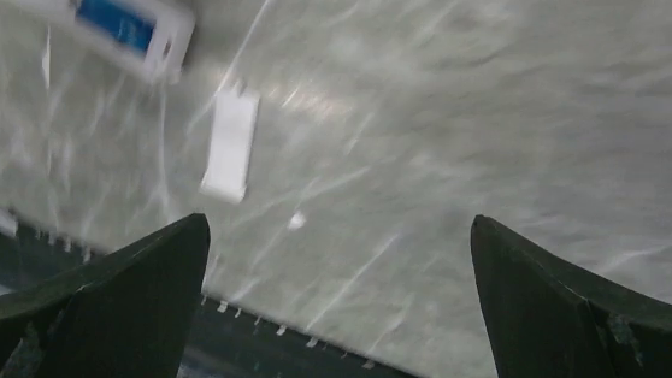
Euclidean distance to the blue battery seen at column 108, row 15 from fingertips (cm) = 17.9
